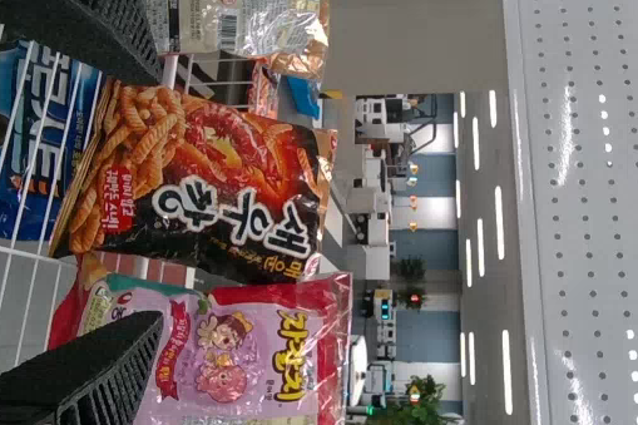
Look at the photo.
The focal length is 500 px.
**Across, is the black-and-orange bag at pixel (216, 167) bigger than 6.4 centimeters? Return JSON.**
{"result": true}

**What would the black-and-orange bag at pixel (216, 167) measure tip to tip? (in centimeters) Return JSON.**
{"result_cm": 18.1}

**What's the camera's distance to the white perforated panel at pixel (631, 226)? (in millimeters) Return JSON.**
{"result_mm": 411}

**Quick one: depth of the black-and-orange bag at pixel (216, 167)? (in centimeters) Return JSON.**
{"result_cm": 37.0}

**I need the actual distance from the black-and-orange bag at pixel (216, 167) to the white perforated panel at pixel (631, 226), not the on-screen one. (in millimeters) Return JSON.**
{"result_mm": 341}

